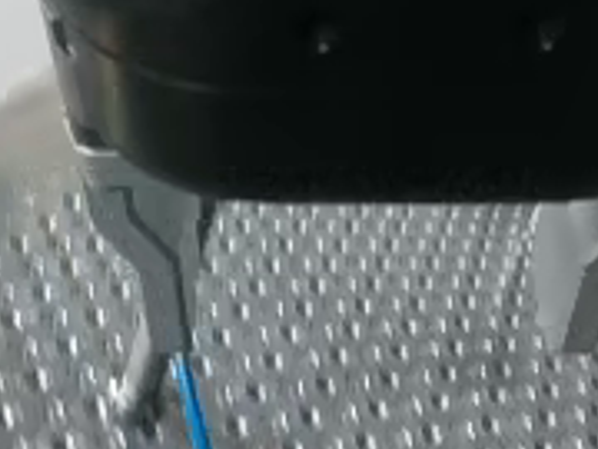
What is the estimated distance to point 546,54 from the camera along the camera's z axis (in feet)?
0.270

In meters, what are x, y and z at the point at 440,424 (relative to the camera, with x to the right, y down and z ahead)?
(0.050, 0.070, 0.351)

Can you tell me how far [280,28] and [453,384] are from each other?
310 millimetres

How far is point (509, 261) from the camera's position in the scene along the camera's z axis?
47.9cm

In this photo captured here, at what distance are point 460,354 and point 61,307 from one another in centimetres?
15.5

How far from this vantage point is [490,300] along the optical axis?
1.446 ft

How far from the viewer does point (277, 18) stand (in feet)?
0.262

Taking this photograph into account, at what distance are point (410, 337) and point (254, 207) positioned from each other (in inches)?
3.74

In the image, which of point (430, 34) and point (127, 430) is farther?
point (127, 430)

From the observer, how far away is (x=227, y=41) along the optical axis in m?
0.082

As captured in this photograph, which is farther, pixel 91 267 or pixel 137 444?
pixel 91 267

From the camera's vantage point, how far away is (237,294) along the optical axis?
0.380m

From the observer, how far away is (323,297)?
0.398 metres

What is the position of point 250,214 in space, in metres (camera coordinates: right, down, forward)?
(-0.021, -0.004, 0.435)

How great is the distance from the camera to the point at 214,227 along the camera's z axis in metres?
0.416

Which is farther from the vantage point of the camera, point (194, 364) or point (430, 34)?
point (194, 364)

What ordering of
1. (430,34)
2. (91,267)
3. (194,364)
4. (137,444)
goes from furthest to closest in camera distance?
(91,267) → (194,364) → (137,444) → (430,34)

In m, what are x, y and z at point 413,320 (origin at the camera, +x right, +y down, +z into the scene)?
(0.046, 0.039, 0.405)

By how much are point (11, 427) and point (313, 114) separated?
0.225 metres

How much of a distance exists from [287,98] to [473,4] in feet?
0.056

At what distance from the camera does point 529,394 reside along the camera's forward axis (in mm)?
389

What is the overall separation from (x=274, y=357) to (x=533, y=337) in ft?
0.423

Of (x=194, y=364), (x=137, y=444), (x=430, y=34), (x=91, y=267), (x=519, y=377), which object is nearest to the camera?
(x=430, y=34)
